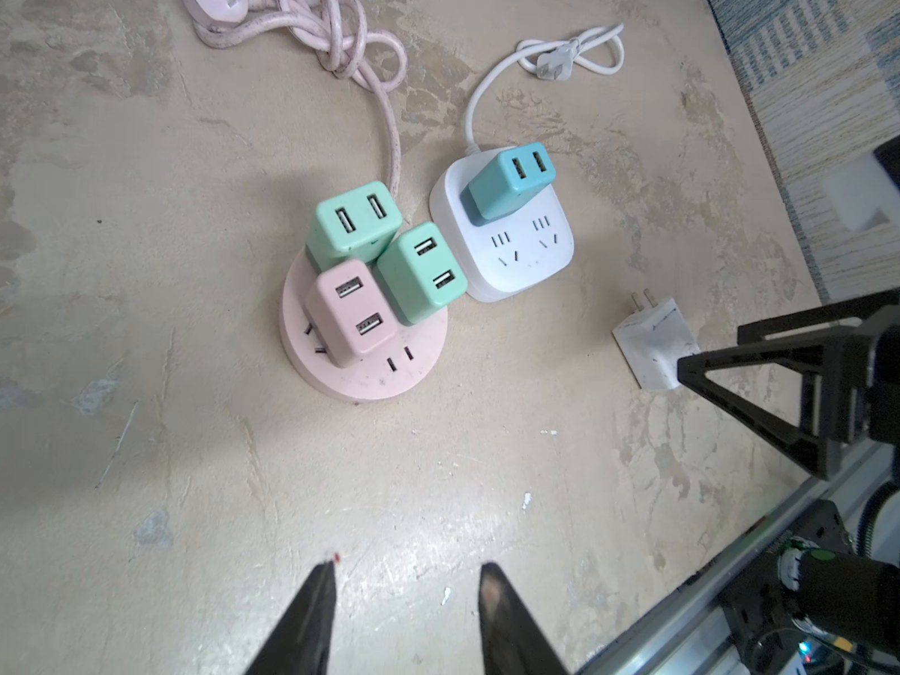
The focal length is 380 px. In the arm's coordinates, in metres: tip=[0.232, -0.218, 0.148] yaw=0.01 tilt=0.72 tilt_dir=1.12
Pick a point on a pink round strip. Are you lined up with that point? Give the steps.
Pink round strip: pixel (358, 381)
Where the gripper would land if lowered straight down: (318, 459)
Offset right in the image ≈ 0.015 m
Offset up in the image ≈ 0.042 m
Image right, in the arm's axes = (cos(yaw), sin(yaw)) = (cos(0.01), sin(0.01)) = (1.000, 0.010)
Image up, in the arm's axes = (-sin(yaw), cos(yaw)) = (-0.010, 1.000)
Move = offset right × image right + offset up × image up = 0.015 × (1.000, 0.010) + 0.042 × (-0.010, 1.000) = (0.015, 0.042) m
Target = tip + move = (0.232, -0.218) + (0.015, 0.042) = (0.247, -0.176) m
Distance to move = √(0.015² + 0.042²) = 0.045 m
Lined up (within 0.02 m)? 0.045 ≥ 0.02, so no
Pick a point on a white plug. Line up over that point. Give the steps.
White plug: pixel (653, 341)
Where the gripper would land if lowered straight down: (318, 459)
Offset right in the image ≈ 0.260 m
Offset up in the image ≈ 0.072 m
Image right, in the arm's axes = (cos(yaw), sin(yaw)) = (cos(0.01), sin(0.01)) = (1.000, 0.010)
Image up, in the arm's axes = (-sin(yaw), cos(yaw)) = (-0.010, 1.000)
Move = offset right × image right + offset up × image up = 0.260 × (1.000, 0.010) + 0.072 × (-0.010, 1.000) = (0.259, 0.075) m
Target = tip + move = (0.232, -0.218) + (0.259, 0.075) = (0.491, -0.143) m
Distance to move = √(0.259² + 0.075²) = 0.270 m
Lined up to begin with (within 0.02 m)? 0.270 ≥ 0.02, so no
